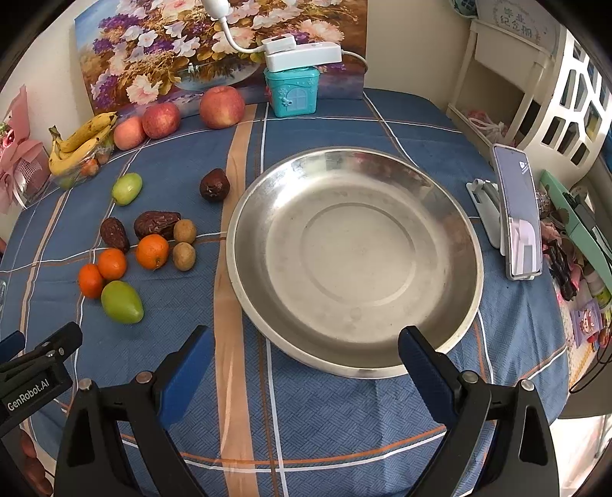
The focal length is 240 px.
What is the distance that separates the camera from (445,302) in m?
0.185

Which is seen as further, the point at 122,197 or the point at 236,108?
the point at 236,108

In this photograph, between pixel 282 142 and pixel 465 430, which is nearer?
pixel 465 430

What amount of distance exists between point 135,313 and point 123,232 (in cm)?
11.4

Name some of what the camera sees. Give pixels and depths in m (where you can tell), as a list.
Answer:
- teal house-shaped box [293, 92]: 0.294 m
- empty steel plate [356, 249]: 0.217 m
- stand [516, 214]

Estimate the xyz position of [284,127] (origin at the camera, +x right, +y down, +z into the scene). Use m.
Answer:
(-0.031, -0.201, 0.308)

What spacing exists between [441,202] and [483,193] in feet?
0.394

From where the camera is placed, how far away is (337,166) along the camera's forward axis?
9.70 inches

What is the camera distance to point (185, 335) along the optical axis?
178mm

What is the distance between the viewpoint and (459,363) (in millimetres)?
161

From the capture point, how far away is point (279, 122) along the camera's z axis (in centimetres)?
31.7

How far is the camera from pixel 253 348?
175 mm

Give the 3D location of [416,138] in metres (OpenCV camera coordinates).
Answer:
(0.181, -0.202, 0.312)

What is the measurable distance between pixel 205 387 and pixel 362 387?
0.410ft

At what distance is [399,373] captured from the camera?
135 millimetres

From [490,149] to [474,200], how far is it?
8.0 cm

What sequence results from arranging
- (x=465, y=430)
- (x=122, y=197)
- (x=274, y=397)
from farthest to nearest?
(x=122, y=197) → (x=274, y=397) → (x=465, y=430)

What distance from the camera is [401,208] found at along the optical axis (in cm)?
23.8
